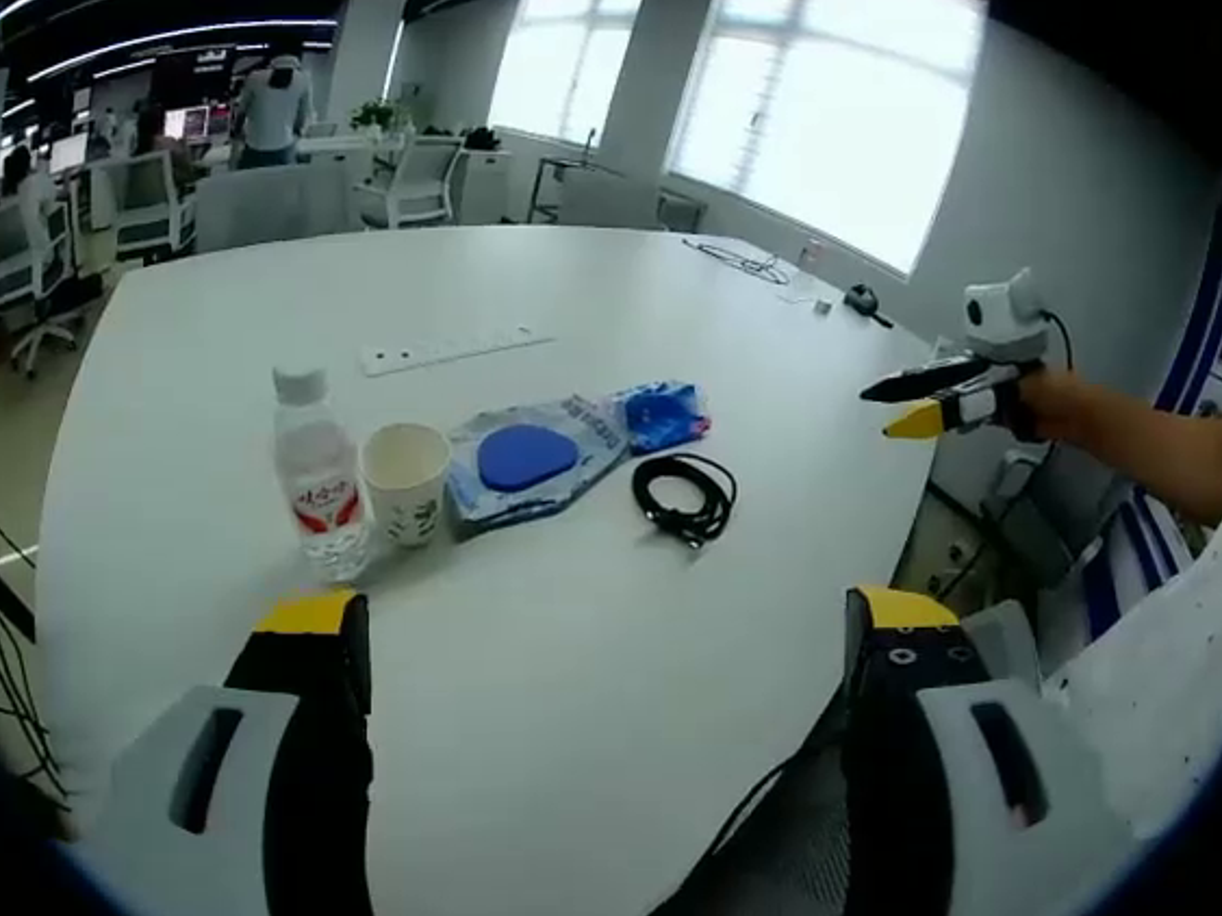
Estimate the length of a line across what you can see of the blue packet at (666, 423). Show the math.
Real size ~ 8.1 cm
Edges: (655, 385), (673, 446)
Size in pixels = sqrt((673 - 655)**2 + (446 - 385)**2) = 64 px
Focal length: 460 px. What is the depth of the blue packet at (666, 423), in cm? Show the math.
Distance from the camera = focal length * real size / size in pixels = 460 * 8.1 / 64 = 58.2 cm
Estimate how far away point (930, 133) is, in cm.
162.1
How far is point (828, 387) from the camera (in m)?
0.817
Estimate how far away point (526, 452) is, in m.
0.445
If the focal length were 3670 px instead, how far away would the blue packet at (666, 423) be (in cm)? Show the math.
Distance from the camera = focal length * real size / size in pixels = 3670 * 8.1 / 64 = 464.5 cm
